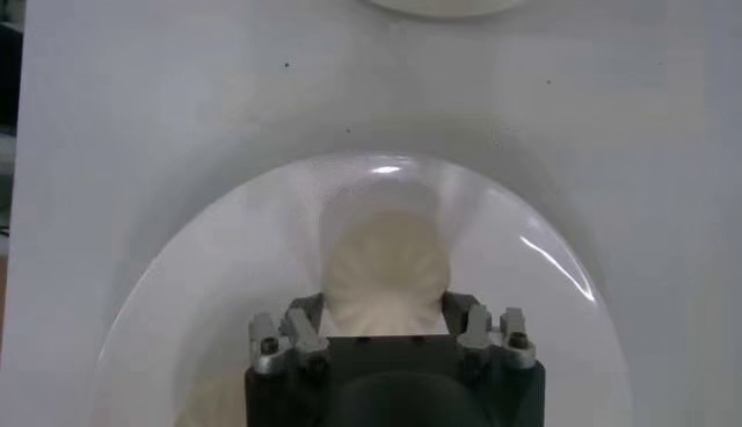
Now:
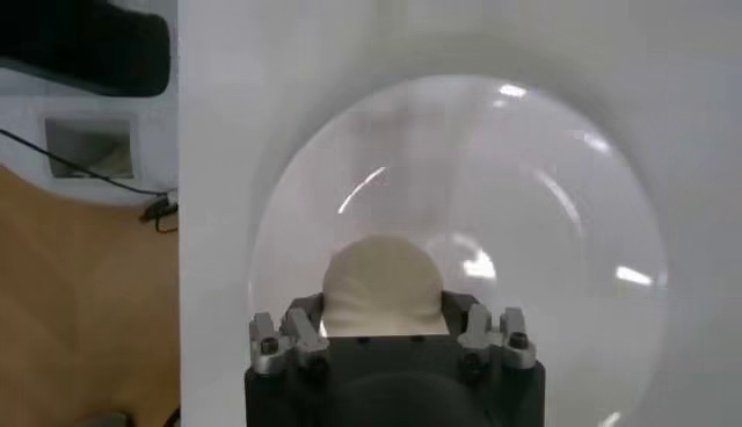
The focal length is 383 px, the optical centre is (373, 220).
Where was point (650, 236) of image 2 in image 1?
[604, 340]
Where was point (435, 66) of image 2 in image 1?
[349, 134]
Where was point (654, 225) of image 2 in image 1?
[607, 328]
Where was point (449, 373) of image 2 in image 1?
on the gripper
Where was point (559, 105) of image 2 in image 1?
[492, 186]
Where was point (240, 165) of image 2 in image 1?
[98, 254]
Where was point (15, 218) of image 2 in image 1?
out of view
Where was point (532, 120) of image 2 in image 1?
[462, 202]
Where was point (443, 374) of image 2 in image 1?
on the gripper
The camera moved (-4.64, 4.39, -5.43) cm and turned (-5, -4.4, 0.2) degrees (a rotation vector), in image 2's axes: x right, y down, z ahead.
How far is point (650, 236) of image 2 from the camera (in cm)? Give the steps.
Match in image 1: (604, 340)
Lens distortion: small
Corrected for the turn = (604, 340) rotated by (5, 4.4, -0.2) degrees = (640, 308)
Parallax in y = 308 - 236 = 72 px
Pixels from centre = 308 - 220 = 88 px
Depth = (focal length * move down - pixels from centre * move ahead) / parallax = (383 * 4.39 - 88 * (-5.43)) / 72 = (1681.37 - (-477.84)) / 72 = 2159.21 / 72 = 30.0 cm
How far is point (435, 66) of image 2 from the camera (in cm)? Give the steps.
Match in image 1: (349, 134)
Lens distortion: small
Corrected for the turn = (349, 134) rotated by (5, 4.4, -0.2) degrees = (378, 98)
Parallax in x = 378 - 435 = -57 px
Pixels from centre = 378 - 373 = 5 px
Depth = (focal length * move right - pixels from centre * move ahead) / parallax = (383 * (-4.64) - 5 * (-5.43)) / (-57) = (-1777.12 - (-27.15)) / (-57) = -1749.97 / (-57) = 30.7 cm
